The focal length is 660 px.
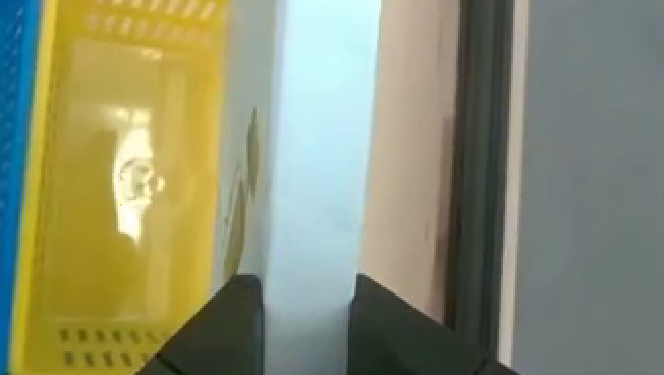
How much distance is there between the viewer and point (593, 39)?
1686mm

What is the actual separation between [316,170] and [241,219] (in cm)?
3.1

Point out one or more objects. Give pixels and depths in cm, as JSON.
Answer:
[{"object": "white box", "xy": [310, 143], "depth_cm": 9.3}]

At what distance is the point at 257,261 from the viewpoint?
10.0 centimetres

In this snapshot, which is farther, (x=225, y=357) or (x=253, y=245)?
(x=253, y=245)

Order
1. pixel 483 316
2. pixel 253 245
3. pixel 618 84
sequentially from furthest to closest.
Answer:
pixel 618 84, pixel 483 316, pixel 253 245

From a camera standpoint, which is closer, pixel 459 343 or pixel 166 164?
pixel 459 343

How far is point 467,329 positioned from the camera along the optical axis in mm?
348

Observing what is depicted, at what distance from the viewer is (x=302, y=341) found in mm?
95

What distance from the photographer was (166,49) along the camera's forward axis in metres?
0.28

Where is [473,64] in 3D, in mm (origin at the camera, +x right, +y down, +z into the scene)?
(73, -65, 365)

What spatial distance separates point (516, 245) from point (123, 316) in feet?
0.69

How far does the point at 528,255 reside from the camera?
61.54 inches

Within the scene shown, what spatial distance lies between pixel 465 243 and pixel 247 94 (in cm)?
25.3

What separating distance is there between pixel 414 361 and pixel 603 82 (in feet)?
5.77

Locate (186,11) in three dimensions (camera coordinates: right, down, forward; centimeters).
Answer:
(-5.9, -7.1, 26.1)

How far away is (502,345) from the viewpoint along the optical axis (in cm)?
35.2

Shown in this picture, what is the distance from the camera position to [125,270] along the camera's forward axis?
276 mm
